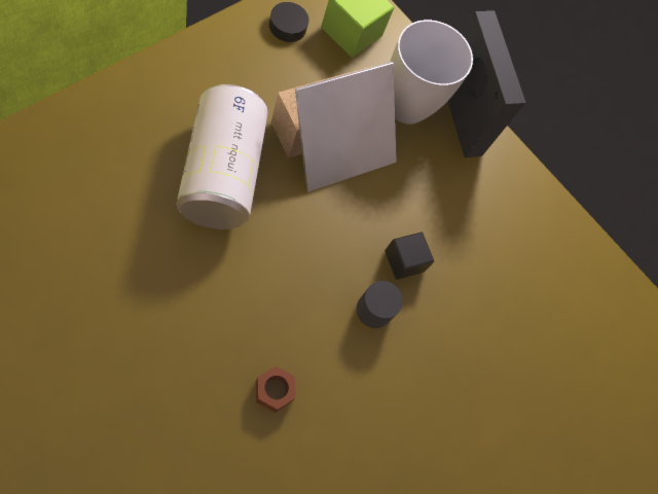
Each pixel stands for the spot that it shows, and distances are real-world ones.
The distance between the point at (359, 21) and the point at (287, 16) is 3 inches.
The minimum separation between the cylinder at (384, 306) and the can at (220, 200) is 5 inches.
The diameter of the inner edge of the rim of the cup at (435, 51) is 3 inches.
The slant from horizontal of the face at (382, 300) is 0°.
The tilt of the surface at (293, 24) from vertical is 90°.
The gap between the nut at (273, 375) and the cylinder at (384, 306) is 3 inches.
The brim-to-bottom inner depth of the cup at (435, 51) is 4 inches.
